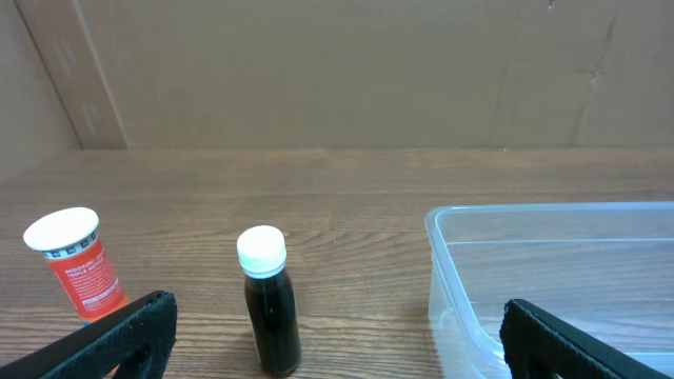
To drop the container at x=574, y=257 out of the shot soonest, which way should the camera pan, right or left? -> left
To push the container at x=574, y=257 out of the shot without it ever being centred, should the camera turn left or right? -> left
